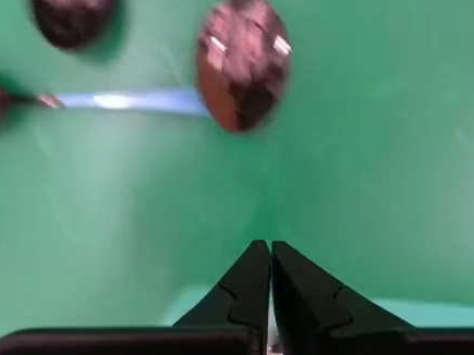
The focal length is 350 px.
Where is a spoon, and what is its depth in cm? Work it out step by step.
Location: (244, 48)
Edge pixels: (197, 63), (289, 63)
Span in pixels = 289 − 197 = 92 px
Physical span ≈ 3.9 cm
Depth = focal length × physical span ÷ span in pixels = 350 × 3.9 ÷ 92 = 14.8 cm
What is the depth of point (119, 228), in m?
0.176
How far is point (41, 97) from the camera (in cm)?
16.3
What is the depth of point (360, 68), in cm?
17.3
